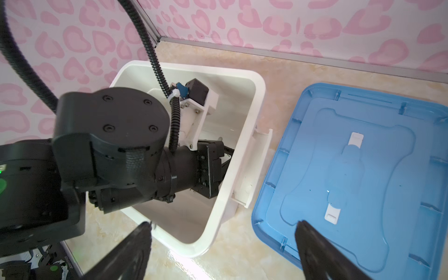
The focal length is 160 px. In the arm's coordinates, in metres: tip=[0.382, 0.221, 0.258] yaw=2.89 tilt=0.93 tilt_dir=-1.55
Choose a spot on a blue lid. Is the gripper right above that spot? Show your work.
Blue lid: at (380, 183)
Where the gripper would land: (263, 218)
Error right in the picture ≈ 0.201 m
Error up in the picture ≈ 0.051 m
Picture right, in the arm's axes = (cos(yaw), sin(yaw)) = (cos(2.89), sin(2.89)) = (-0.969, 0.249)
Picture up, in the arm's axes = (-sin(yaw), cos(yaw)) = (-0.249, -0.969)
Move = error right × picture right + error up × picture up = 0.201 × (-0.969, 0.249) + 0.051 × (-0.249, -0.969) = (-0.207, 0.001) m
Target = tip + move = (0.382, 0.221) + (-0.207, 0.001) = (0.175, 0.222) m
Distance to move = √((-0.207)² + 0.001²) = 0.207 m
Lined up (within 0.02 m)? 0.207 ≥ 0.02, so no
